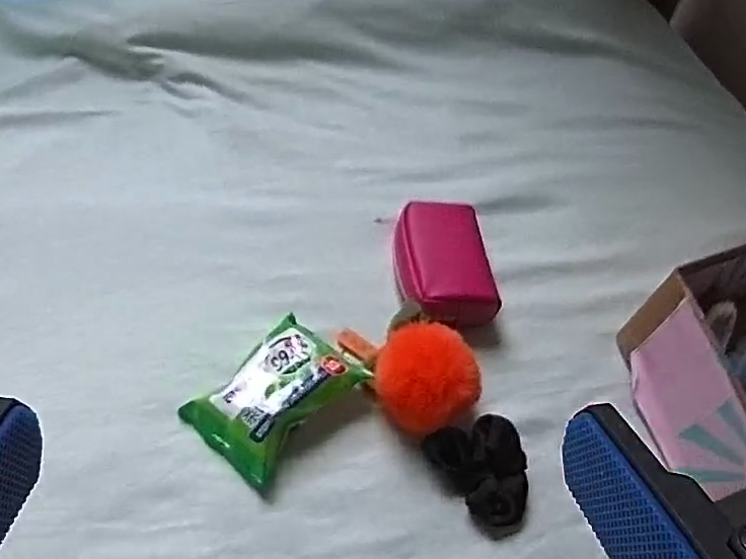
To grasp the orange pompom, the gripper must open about 70 mm.
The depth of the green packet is 393 mm.
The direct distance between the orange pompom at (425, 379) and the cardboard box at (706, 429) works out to 225 mm.
